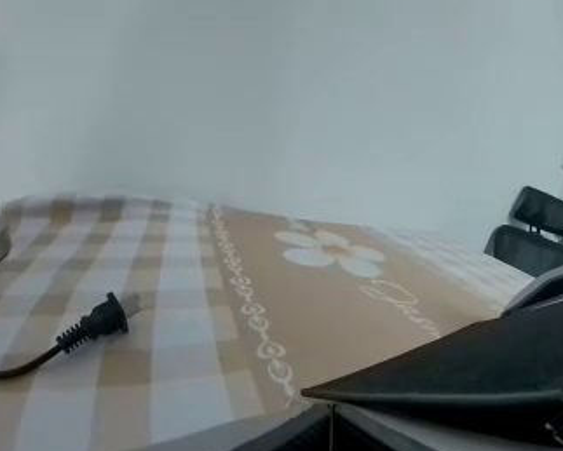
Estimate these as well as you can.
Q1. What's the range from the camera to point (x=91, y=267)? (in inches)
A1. Roughly 9.5 in

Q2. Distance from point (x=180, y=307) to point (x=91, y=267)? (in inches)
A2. Roughly 4.8 in

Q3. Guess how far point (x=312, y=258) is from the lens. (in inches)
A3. Roughly 13.6 in

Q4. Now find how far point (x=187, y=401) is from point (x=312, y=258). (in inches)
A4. Roughly 9.9 in

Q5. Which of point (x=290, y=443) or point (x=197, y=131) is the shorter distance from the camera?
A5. Point (x=290, y=443)

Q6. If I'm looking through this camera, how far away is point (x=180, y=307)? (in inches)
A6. Roughly 7.9 in

